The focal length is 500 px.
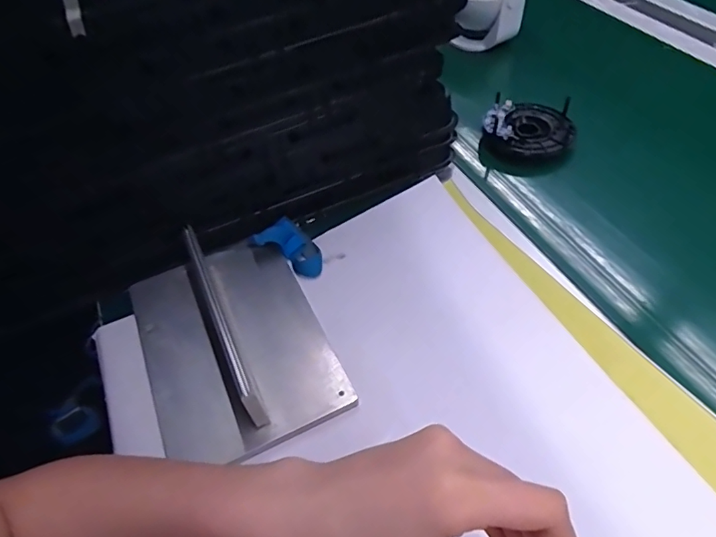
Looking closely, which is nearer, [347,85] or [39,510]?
[39,510]

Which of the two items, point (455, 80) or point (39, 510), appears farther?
point (455, 80)

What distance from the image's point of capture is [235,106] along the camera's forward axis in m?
0.385

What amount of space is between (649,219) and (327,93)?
67.2 cm

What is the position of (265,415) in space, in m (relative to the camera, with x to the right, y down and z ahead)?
(-0.066, 0.106, 0.360)

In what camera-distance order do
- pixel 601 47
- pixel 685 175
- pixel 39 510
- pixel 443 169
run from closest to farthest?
pixel 39 510 → pixel 443 169 → pixel 601 47 → pixel 685 175

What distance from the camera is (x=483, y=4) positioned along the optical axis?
0.665 meters

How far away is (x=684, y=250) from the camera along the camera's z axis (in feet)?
2.741

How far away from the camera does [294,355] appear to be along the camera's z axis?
405 millimetres

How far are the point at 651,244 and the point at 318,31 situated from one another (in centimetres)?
73.2

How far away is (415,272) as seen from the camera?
452 mm

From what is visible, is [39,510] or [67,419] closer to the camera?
[39,510]

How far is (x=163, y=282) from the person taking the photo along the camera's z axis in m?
0.464

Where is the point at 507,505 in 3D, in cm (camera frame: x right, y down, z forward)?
(5.9, 9.3, 19.7)

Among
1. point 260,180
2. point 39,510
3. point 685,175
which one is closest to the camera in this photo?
point 39,510

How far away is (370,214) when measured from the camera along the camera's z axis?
1.611ft

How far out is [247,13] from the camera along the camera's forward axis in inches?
13.75

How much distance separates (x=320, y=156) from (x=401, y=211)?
9.2cm

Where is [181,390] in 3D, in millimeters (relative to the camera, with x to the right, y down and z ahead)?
(-136, 94, 387)

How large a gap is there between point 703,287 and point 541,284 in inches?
22.81

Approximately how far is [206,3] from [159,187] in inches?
5.97

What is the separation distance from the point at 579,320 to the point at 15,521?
0.412 metres

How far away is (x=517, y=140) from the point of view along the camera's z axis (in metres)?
0.563
